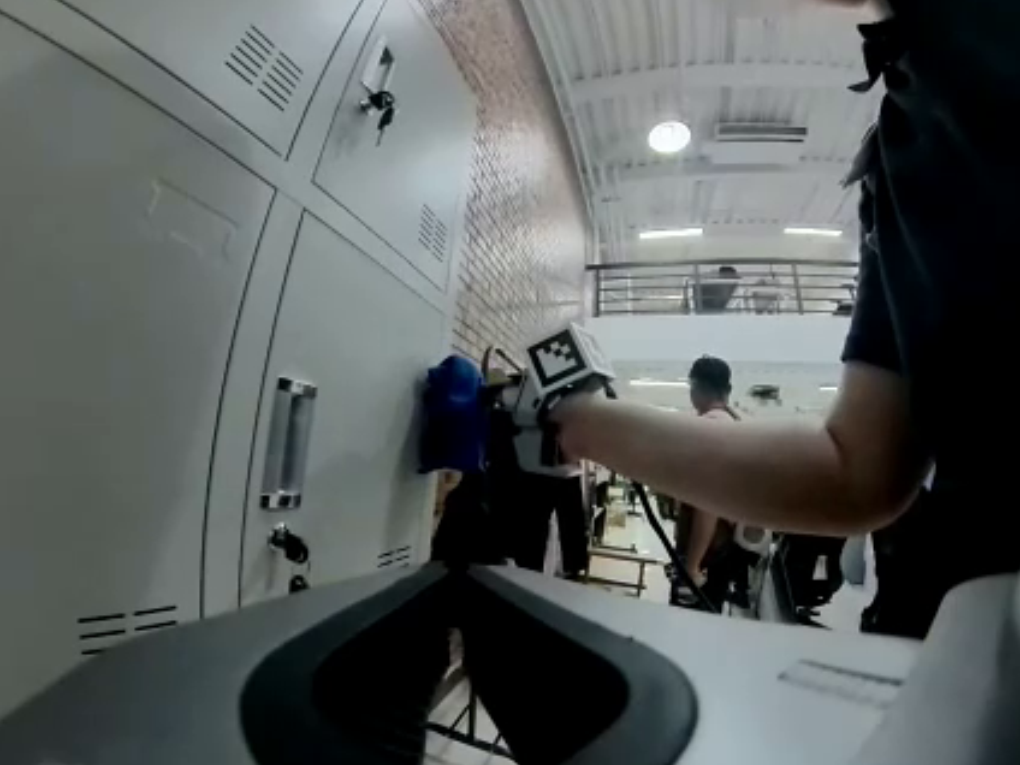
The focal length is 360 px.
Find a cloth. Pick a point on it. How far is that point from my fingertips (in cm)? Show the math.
Where the fingertips would meet: pixel (483, 560), depth ≈ 11.0 cm
Cloth: pixel (453, 414), depth ≈ 43.1 cm
Forward = object depth - fingertip depth = 43.1 - 11.0 = 32.1 cm
Right of the fingertips ≈ -1.4 cm
Down from the fingertips ≈ -2.8 cm
Straight-line distance = √(forward² + right² + down²) = √(32.1² + (-1.4)² + (-2.8)²) = 32.3 cm
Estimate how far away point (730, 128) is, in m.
3.09
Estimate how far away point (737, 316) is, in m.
4.01
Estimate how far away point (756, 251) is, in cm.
406.1
